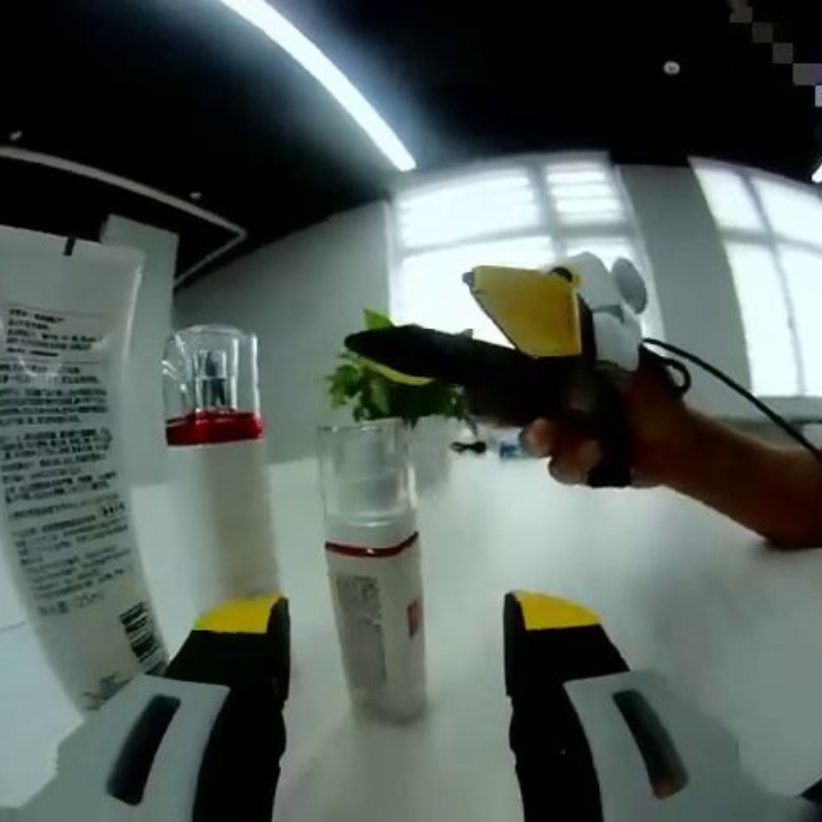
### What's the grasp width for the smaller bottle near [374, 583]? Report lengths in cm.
approx. 3 cm

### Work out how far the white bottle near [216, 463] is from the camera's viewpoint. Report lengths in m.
approx. 0.13 m

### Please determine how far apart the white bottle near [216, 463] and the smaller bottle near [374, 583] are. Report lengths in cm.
approx. 7 cm

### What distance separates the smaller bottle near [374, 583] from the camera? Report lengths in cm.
approx. 11 cm

